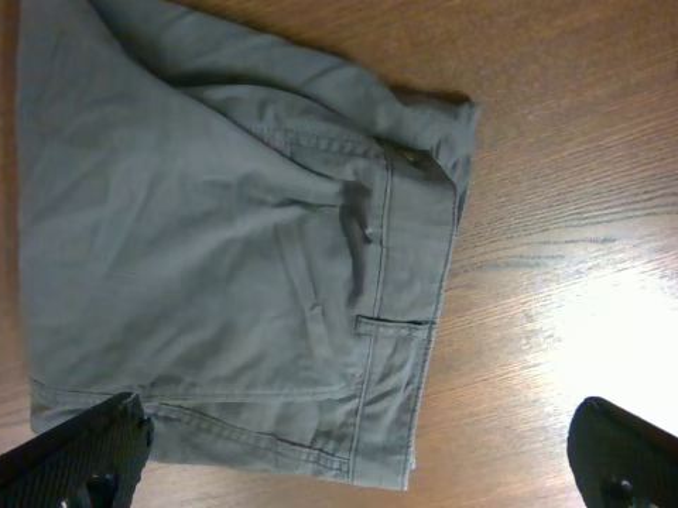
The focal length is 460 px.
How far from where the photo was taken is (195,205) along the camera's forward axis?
25.4cm

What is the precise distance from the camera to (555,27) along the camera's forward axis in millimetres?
259

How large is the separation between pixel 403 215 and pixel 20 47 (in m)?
0.220

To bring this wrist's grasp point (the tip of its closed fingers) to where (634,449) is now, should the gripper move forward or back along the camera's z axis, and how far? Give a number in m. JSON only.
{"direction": "back", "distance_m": 0.022}

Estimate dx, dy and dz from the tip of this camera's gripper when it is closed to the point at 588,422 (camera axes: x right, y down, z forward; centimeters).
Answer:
(4.5, -0.2, -0.8)

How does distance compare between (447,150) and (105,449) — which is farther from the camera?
(447,150)

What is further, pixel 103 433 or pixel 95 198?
pixel 95 198

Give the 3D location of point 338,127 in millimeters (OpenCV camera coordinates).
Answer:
(0, -66, 240)

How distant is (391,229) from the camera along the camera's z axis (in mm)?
243

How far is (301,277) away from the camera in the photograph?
0.866 ft

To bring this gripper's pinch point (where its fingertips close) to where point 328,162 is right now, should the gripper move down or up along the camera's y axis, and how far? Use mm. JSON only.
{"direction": "up", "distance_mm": 82}

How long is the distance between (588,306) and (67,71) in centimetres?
34.5

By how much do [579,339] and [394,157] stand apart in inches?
7.63

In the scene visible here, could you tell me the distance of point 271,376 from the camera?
0.289m

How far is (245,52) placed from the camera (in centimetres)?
25.6

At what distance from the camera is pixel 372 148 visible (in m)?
0.238

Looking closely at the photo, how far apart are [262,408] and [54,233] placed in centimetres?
16.4

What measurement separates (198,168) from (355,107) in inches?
3.63

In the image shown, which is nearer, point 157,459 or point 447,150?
point 447,150

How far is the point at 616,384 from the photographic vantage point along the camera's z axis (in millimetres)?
324

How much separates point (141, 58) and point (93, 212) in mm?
90

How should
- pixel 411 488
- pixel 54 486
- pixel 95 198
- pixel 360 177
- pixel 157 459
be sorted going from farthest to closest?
pixel 411 488
pixel 157 459
pixel 95 198
pixel 360 177
pixel 54 486

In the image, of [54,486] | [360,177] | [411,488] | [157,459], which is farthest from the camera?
[411,488]

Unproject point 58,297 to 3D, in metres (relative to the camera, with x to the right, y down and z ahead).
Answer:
(-0.172, 0.026, 0.287)

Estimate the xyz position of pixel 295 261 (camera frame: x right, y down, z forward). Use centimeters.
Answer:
(-2.4, 0.4, 26.2)

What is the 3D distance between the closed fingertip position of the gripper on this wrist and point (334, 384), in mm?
197

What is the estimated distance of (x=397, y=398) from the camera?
282mm
